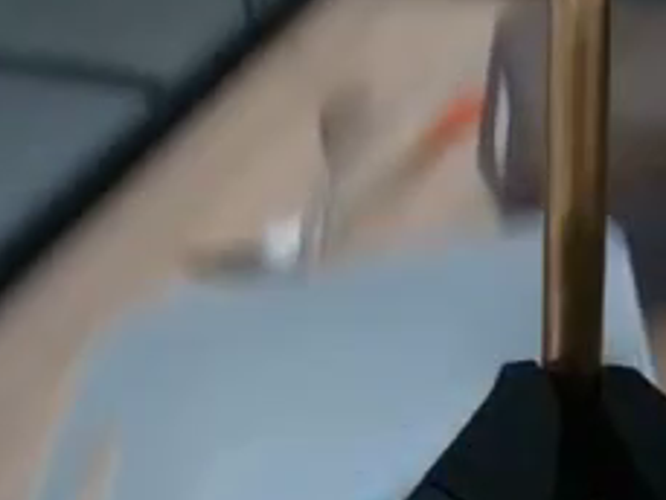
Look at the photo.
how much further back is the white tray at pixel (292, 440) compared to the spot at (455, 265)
60 mm

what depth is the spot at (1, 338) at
510 mm

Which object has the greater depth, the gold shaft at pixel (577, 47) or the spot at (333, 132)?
the spot at (333, 132)

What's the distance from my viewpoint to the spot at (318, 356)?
371 mm

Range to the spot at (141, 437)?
352 mm

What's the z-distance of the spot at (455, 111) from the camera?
534 mm

